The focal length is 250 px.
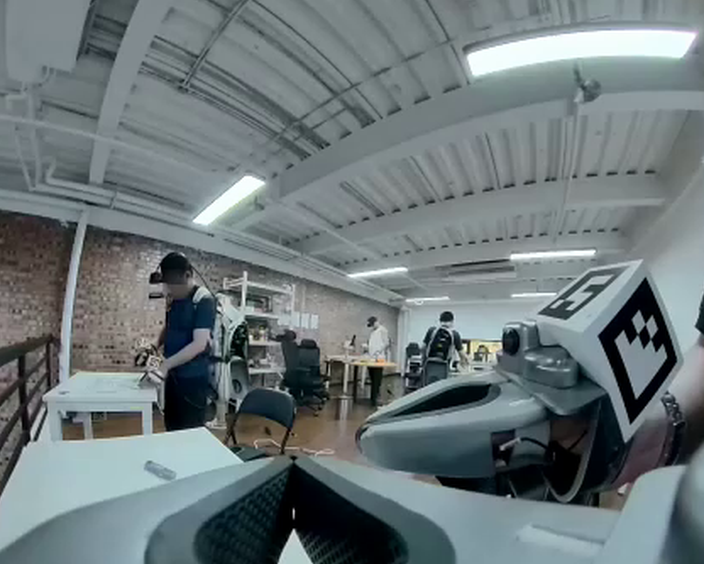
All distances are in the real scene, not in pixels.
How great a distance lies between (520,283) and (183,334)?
242.11 inches

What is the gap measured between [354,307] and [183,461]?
5.430 meters

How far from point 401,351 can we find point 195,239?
16.120ft

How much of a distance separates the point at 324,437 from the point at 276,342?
5.403 ft

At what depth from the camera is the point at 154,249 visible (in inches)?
110.52

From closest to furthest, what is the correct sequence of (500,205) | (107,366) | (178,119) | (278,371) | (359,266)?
1. (178,119)
2. (107,366)
3. (500,205)
4. (278,371)
5. (359,266)

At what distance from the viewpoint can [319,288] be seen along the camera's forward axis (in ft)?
17.277

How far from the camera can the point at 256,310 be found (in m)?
3.492

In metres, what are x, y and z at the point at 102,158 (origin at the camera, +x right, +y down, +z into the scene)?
(-2.178, -1.305, 1.637)

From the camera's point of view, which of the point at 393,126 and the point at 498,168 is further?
the point at 498,168

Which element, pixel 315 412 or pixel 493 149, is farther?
pixel 315 412

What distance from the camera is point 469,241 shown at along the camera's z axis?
15.668 feet

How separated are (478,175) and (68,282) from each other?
4715 millimetres

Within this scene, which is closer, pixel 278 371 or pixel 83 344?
pixel 83 344

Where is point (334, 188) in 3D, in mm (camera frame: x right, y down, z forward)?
(-195, -1168, 3219)

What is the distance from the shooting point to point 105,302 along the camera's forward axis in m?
2.175

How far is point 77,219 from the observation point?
194.8 centimetres

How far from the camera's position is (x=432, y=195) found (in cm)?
339.1

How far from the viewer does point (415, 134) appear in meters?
1.901

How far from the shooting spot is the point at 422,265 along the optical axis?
17.133ft

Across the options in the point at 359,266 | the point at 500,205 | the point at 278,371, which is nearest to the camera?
the point at 500,205

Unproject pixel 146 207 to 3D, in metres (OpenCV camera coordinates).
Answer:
(-2.350, -1.011, 2.445)

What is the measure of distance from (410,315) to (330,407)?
3.227 metres
